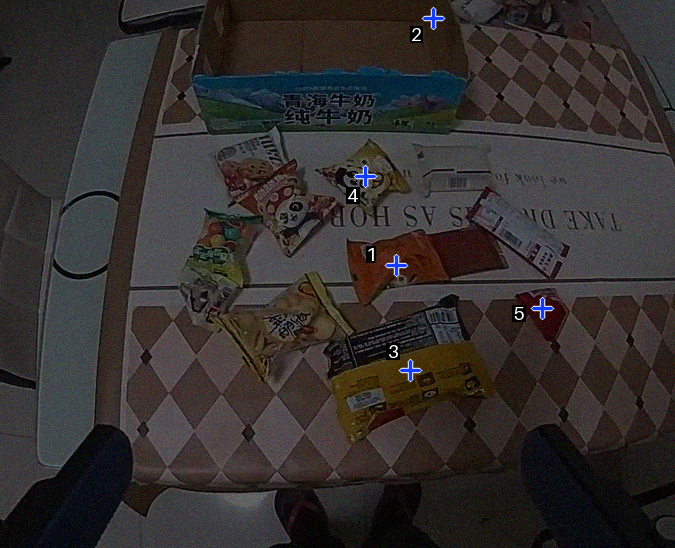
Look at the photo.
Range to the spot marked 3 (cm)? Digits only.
46.8
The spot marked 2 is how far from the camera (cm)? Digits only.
65.3
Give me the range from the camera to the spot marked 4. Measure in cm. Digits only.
55.8
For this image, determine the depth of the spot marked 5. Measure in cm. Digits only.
51.3
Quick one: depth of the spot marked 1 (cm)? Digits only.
51.4
